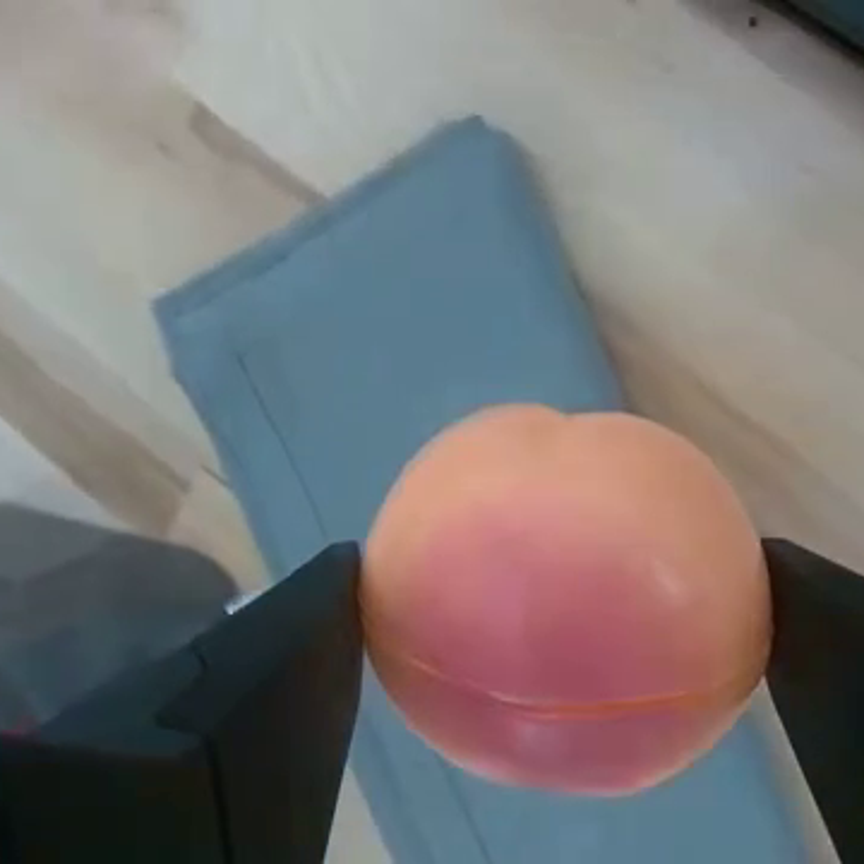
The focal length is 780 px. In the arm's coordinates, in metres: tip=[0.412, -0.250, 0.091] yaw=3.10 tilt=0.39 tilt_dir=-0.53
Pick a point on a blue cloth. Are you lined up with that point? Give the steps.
Blue cloth: pixel (411, 361)
Spot straight below the gripper: (560, 567)
Gap right in the picture ≈ -0.061 m
Gap up in the picture ≈ 0.020 m
Picture right, in the arm's axes = (cos(yaw), sin(yaw)) = (cos(3.10), sin(3.10)) = (-0.999, 0.042)
Picture up, in the arm's axes = (-sin(yaw), cos(yaw)) = (-0.042, -0.999)
Move = gap right · picture right + gap up · picture up = -0.061 · (-0.999, 0.042) + 0.020 · (-0.042, -0.999) = (0.060, -0.023) m
Goal = tip + move = (0.412, -0.250) + (0.060, -0.023) = (0.472, -0.273) m
Length of the move = √(0.060² + (-0.023)²) = 0.064 m
Lined up (within 0.02 m)? 0.064 ≥ 0.02, so no
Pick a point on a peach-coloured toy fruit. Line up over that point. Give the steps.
Peach-coloured toy fruit: pixel (570, 630)
Spot straight below the gripper: (560, 567)
Gap right in the picture ≈ 0.008 m
Gap up in the picture ≈ 0.002 m
Picture right, in the arm's axes = (cos(yaw), sin(yaw)) = (cos(3.10), sin(3.10)) = (-0.999, 0.042)
Picture up, in the arm's axes = (-sin(yaw), cos(yaw)) = (-0.042, -0.999)
Move = gap right · picture right + gap up · picture up = 0.008 · (-0.999, 0.042) + 0.002 · (-0.042, -0.999) = (-0.008, -0.002) m
Goal = tip + move = (0.412, -0.250) + (-0.008, -0.002) = (0.404, -0.252) m
Length of the move = √((-0.008)² + (-0.002)²) = 0.008 m
Already lined up (within 0.02 m)? 0.008 < 0.02, so yes
